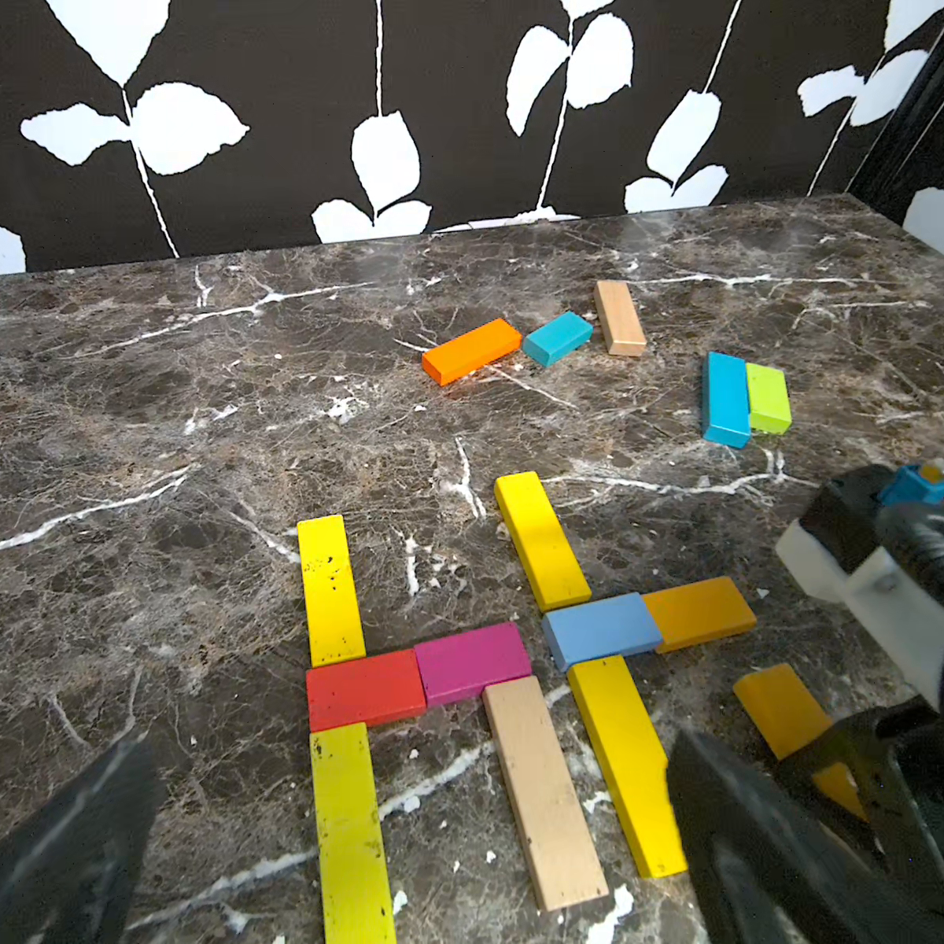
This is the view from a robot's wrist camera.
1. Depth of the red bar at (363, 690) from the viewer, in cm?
The camera is 27.7 cm from the red bar at (363, 690).
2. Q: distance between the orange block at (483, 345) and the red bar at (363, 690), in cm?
It's about 28.9 cm.
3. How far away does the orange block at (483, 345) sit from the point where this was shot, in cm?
Depth: 46.0 cm.
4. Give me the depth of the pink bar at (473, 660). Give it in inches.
Somewhere near 11.3 in.
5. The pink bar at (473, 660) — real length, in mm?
I make the pink bar at (473, 660) about 59 mm.
